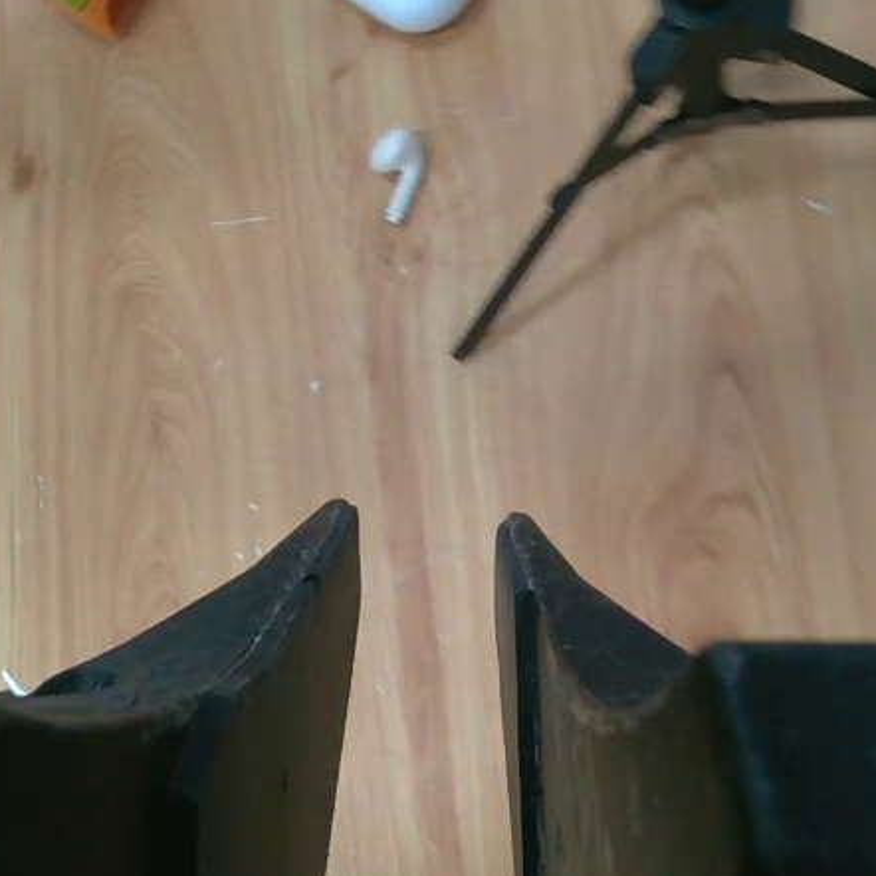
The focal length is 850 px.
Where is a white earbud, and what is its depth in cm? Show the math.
Position in the image: (401, 155)
Edge pixels: (398, 129), (398, 222)
Span in pixels = 222 − 129 = 93 px
True span ≈ 3.1 cm
Distance = focal length × true span ÷ span in pixels = 850 × 3.1 ÷ 93 = 28.3 cm
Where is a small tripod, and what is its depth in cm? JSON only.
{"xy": [728, 2], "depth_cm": 20.0}
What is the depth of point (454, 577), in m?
0.280
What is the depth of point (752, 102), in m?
0.257
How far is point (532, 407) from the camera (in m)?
0.279
